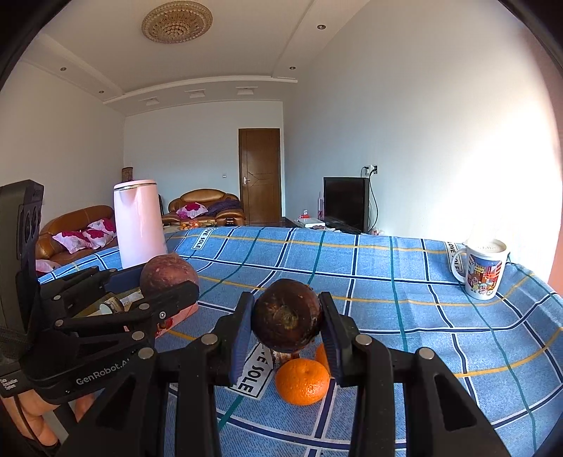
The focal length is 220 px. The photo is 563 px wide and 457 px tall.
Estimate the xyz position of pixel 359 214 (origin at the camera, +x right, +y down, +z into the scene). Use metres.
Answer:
(0.607, -0.219, 1.660)

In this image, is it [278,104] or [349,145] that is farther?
[278,104]

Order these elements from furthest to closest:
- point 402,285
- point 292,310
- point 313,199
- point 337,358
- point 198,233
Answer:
point 313,199
point 198,233
point 402,285
point 292,310
point 337,358

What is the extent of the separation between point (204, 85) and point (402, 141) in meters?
3.498

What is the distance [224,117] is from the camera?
385.4cm

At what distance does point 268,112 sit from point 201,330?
4802mm

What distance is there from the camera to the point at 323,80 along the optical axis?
2.182m

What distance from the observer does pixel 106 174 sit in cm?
286.9

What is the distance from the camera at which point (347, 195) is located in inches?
71.16

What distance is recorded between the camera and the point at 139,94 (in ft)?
8.360

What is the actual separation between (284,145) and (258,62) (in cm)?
200.8

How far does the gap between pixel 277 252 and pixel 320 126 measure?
259.3cm

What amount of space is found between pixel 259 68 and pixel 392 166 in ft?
9.313

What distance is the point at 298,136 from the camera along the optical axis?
340.0 centimetres

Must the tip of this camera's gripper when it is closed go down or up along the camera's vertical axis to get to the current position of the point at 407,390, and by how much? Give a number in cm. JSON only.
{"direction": "down", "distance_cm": 1.7}

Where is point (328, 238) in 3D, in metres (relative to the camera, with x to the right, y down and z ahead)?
(0.098, -0.007, 0.476)

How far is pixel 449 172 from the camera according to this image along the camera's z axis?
92.5 cm

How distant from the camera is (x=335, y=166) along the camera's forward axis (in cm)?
229.9

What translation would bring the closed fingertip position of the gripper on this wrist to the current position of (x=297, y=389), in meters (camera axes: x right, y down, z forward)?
(0.010, 0.082, 0.015)

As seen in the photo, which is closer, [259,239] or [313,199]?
[259,239]

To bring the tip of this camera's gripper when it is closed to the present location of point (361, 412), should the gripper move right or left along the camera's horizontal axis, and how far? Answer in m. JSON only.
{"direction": "right", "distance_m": 0.020}

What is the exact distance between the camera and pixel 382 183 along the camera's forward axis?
5.157 ft

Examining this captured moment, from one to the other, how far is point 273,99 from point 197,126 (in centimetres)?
169.7

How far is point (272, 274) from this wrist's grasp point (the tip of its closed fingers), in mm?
297

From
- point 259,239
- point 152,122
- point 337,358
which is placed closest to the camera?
point 337,358

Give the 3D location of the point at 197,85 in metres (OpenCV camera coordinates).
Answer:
(-1.548, -2.788, 2.865)

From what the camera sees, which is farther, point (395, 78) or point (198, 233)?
point (395, 78)
